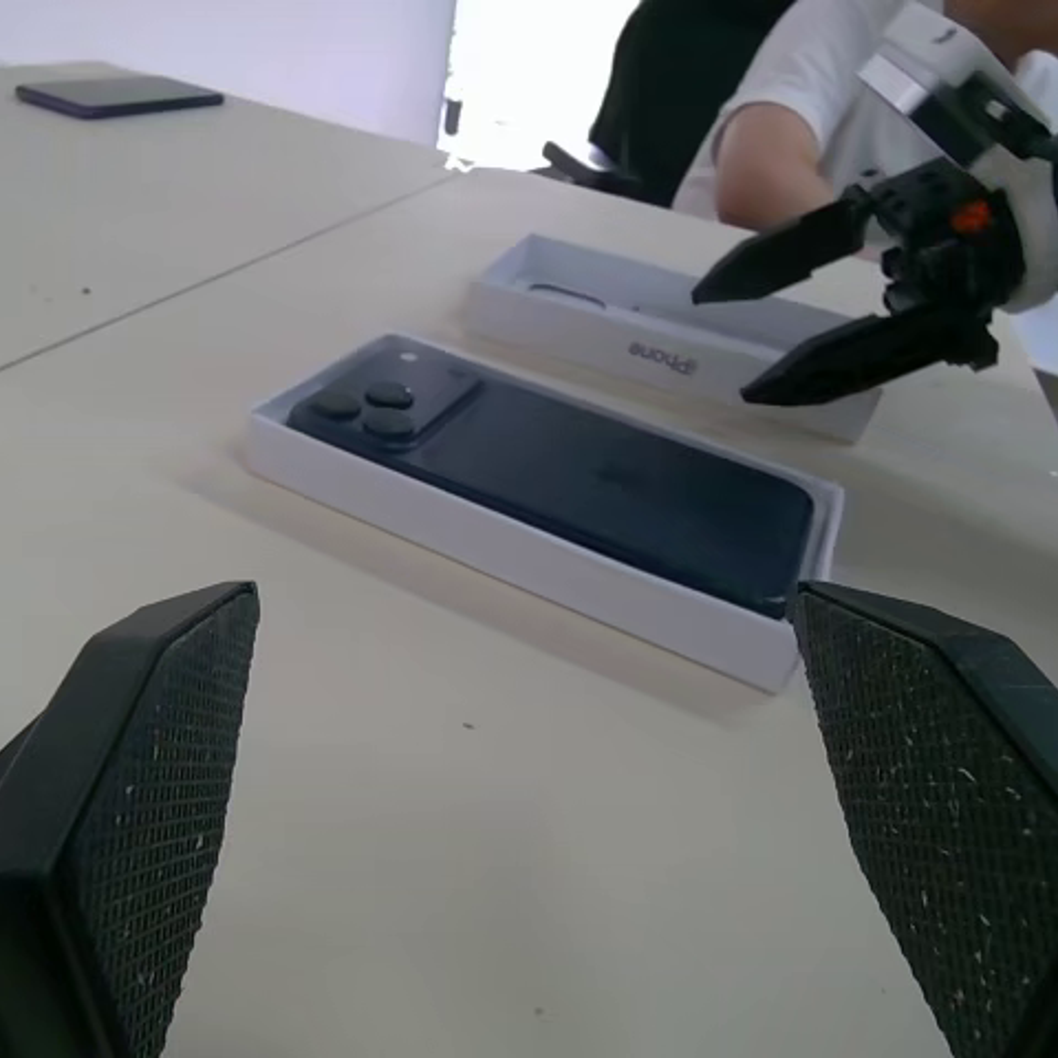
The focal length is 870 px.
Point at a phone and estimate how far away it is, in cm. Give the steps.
Position in the image: (757, 516)
Opposite edges: (330, 383), (803, 558)
Size in the image = sqrt((803 - 330)**2 + (558 - 383)**2) = 504 px
True size ~ 15.0 cm
Distance from the camera = focal length * true size / size in the image = 870 * 15.0 / 504 = 25.9 cm
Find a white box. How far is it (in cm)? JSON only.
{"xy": [726, 638], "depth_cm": 21.9}
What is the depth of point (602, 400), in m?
0.361
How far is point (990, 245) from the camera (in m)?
0.291
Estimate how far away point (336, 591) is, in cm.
23.0
